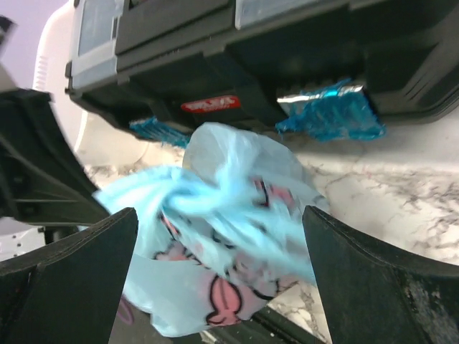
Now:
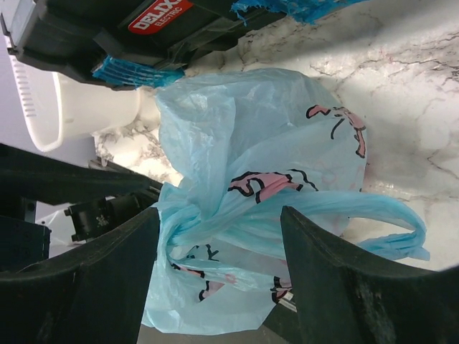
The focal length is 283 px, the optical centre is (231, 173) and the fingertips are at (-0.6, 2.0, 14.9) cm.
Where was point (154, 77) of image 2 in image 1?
[179, 140]
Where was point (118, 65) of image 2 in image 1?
[157, 126]
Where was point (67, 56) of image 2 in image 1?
[114, 107]
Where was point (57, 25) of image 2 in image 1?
[126, 90]
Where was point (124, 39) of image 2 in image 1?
[173, 112]
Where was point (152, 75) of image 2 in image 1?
[179, 138]
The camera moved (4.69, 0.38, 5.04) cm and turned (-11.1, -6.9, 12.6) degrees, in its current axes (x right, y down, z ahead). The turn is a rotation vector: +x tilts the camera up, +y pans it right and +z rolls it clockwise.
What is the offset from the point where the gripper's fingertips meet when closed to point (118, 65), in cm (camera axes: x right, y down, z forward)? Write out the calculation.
Same point in image 1: (157, 126)
Lens distortion: small
Without the rotation = (157, 126) rotated by (11.1, 6.9, -12.6) degrees = (175, 84)
Disparity in x = 175 - 118 = 57 px
Pixels from centre = 175 - 231 = -56 px
Depth = (focal length * move right - pixels from centre * move ahead) / disparity = (283 * 4.69 - (-56) * 5.04) / 57 = (1327.27 - (-282.24)) / 57 = 1609.51 / 57 = 28.2 cm
Right of the camera ≈ -11.4 cm
Down from the camera ≈ -10.9 cm
From the fingertips = (right, down, depth) - fingertips = (-11.4, -10.9, 28.2) - (-0.6, 2.0, 14.9) = (-10.8, -12.9, 13.3) cm
Would the fingertips close on that exact spot? no
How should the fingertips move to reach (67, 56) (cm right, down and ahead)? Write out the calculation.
Same point in image 1: (114, 107)
Lens distortion: small
Without the rotation = (114, 107) rotated by (11.1, 6.9, -12.6) degrees = (129, 75)
Disparity in x = 129 - 67 = 62 px
Pixels from centre = 129 - 231 = -102 px
Depth = (focal length * move right - pixels from centre * move ahead) / disparity = (283 * 4.69 - (-102) * 5.04) / 62 = (1327.27 - (-514.08)) / 62 = 1841.35 / 62 = 29.7 cm
Right of the camera ≈ -17.5 cm
Down from the camera ≈ -12.5 cm
From the fingertips = (right, down, depth) - fingertips = (-17.5, -12.5, 29.7) - (-0.6, 2.0, 14.9) = (-16.9, -14.5, 14.8) cm
Would the fingertips close on that exact spot? no
